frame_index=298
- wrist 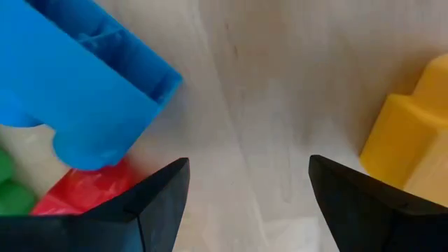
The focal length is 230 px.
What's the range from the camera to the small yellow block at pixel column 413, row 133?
8.3cm

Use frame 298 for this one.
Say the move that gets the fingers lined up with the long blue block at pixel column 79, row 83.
Left 5.9cm, up 4.3cm

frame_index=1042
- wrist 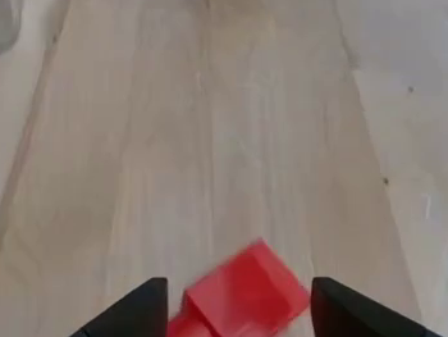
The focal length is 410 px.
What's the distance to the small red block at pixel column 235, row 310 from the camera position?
14.4cm

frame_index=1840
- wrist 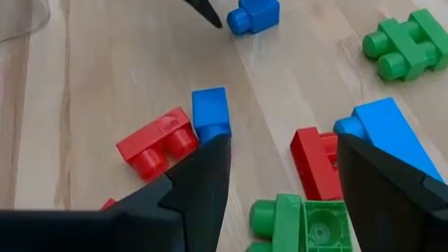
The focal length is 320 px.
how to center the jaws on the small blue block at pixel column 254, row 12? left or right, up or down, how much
Left 1.1cm, up 1.1cm

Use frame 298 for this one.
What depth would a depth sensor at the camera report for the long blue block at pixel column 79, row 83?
7.4cm

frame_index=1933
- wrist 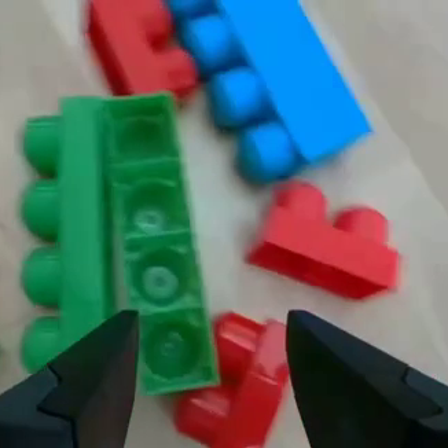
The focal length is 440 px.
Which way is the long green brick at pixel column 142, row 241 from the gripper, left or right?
Left

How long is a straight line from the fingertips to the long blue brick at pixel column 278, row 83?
14.9cm

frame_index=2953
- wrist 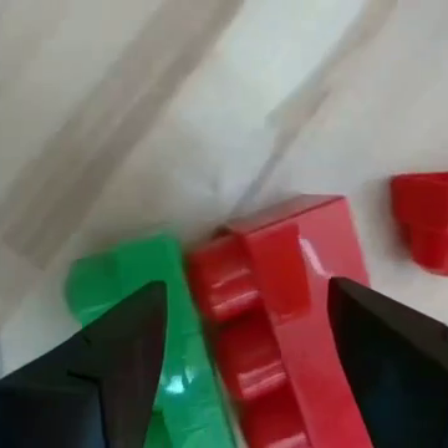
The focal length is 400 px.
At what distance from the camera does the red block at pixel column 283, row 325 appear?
13.3cm

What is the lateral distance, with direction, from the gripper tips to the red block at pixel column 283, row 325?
Right 1.5cm

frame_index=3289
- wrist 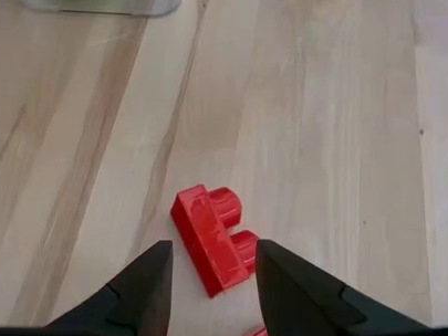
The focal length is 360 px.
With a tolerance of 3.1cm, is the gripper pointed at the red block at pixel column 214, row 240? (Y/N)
N

